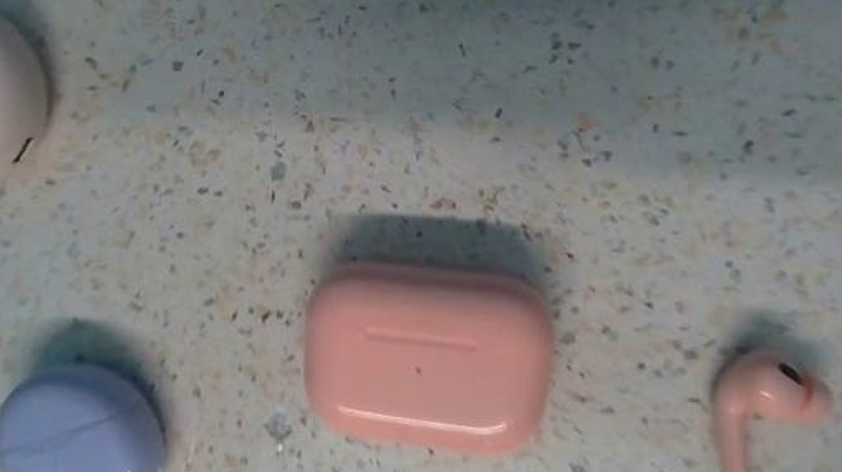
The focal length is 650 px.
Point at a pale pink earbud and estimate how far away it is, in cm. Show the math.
Pixel: (761, 385)
Edge pixels: (716, 434), (803, 373)
Span in the image = sqrt((803 - 716)^2 + (434 - 373)^2) = 106 px
True span ≈ 2.4 cm
Depth = focal length * true span / span in the image = 650 * 2.4 / 106 = 14.7 cm
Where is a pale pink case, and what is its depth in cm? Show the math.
Pixel: (423, 356)
Edge pixels: (306, 347), (550, 369)
Span in the image = sqrt((550 - 306)^2 + (369 - 347)^2) = 245 px
True span ≈ 5.8 cm
Depth = focal length * true span / span in the image = 650 * 5.8 / 245 = 15.4 cm
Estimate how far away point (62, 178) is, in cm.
18.4
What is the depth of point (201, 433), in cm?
18.9
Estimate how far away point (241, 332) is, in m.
0.18
